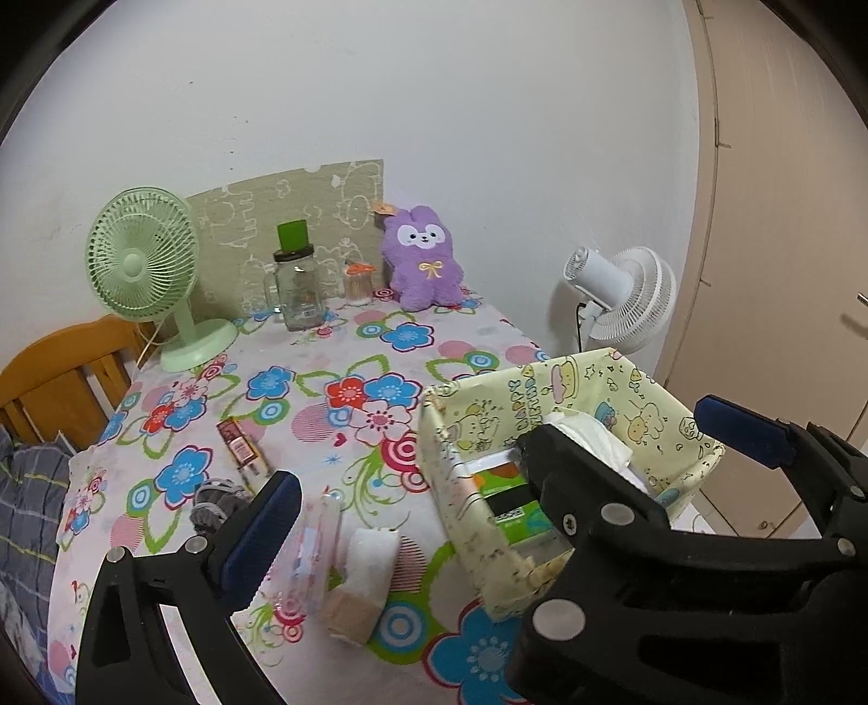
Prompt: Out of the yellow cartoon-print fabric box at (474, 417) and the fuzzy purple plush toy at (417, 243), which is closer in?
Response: The yellow cartoon-print fabric box

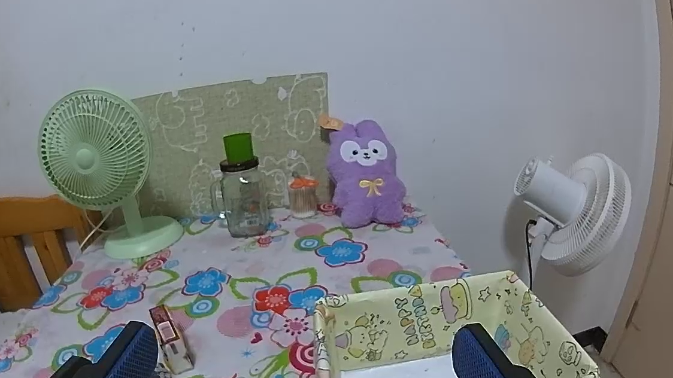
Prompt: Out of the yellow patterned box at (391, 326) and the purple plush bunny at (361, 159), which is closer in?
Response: The yellow patterned box

